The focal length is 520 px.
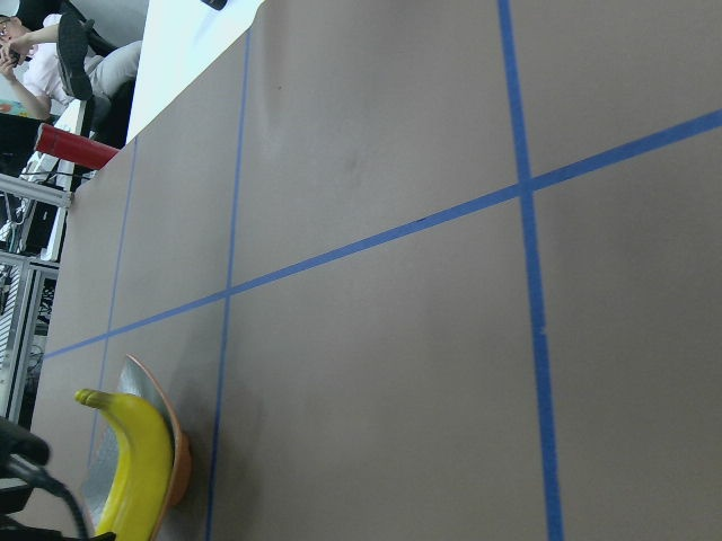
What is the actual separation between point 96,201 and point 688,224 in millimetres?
1153

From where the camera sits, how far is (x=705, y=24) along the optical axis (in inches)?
11.91

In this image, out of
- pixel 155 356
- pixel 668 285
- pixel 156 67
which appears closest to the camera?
pixel 668 285

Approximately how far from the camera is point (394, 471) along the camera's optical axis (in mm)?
400

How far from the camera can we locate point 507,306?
1.179 feet

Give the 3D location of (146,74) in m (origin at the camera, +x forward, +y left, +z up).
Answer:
(1.412, 0.585, 0.527)

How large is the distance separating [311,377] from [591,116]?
0.322 meters

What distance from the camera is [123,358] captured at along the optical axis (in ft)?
2.765

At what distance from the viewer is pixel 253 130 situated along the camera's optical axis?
2.232ft

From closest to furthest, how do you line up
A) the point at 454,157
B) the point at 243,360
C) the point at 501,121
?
the point at 501,121
the point at 454,157
the point at 243,360

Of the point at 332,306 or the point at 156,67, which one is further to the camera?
the point at 156,67

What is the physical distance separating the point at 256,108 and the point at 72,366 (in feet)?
2.217

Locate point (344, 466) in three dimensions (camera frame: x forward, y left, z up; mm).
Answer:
(440, 14, -167)

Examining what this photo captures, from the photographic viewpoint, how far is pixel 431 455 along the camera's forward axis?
379mm

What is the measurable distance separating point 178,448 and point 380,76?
426mm

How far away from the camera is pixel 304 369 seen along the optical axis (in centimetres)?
50.5

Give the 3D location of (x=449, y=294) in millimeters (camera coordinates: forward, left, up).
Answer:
(396, -67, -20)

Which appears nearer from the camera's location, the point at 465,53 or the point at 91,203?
the point at 465,53

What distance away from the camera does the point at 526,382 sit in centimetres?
33.8

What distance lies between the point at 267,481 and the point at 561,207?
37.3 cm

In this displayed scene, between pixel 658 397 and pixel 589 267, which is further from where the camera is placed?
pixel 589 267

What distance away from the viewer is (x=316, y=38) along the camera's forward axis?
0.612 metres
